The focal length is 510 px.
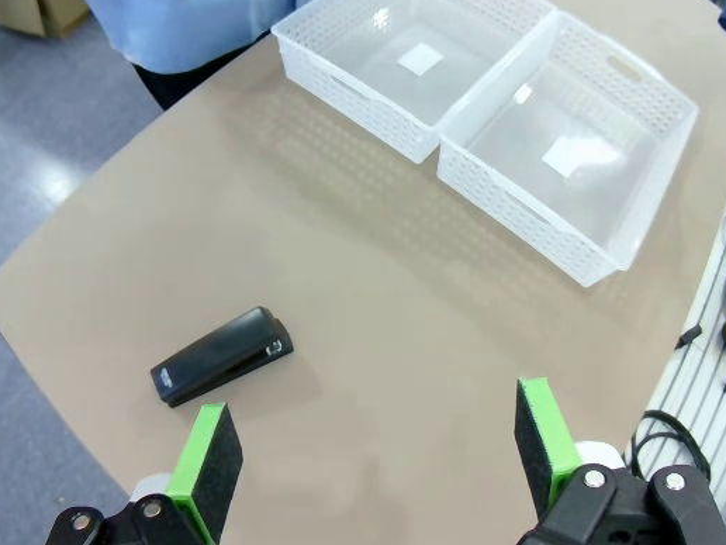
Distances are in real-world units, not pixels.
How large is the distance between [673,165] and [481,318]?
0.270 metres

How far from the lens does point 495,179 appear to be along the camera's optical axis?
0.446 m

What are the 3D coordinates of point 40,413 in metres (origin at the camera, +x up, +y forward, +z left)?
(-0.429, 1.282, 0.960)

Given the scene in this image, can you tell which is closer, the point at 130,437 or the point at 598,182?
the point at 130,437

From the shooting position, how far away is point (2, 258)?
1443 millimetres

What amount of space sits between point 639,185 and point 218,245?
0.477 metres

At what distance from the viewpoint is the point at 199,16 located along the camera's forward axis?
537mm

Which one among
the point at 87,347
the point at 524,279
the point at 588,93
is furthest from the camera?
the point at 588,93

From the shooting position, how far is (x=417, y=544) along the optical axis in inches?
15.12

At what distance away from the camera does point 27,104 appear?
168.3cm

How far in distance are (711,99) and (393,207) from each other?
1.828 feet

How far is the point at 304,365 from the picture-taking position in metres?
0.438

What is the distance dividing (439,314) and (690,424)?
0.422 m

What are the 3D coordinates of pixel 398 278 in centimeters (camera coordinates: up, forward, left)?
(-0.5, 47.6, -3.3)

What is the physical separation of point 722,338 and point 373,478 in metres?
0.574

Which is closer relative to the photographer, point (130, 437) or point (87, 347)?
point (130, 437)

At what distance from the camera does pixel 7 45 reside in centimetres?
183.4

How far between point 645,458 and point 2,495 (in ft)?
5.318

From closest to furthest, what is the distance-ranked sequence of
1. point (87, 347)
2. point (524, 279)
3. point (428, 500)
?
1. point (428, 500)
2. point (87, 347)
3. point (524, 279)

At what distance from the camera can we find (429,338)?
0.455 m

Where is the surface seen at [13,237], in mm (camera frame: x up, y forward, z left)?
(116, 1473, 1198)

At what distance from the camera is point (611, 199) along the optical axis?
20.90 inches

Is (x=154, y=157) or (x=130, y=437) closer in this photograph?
(x=130, y=437)
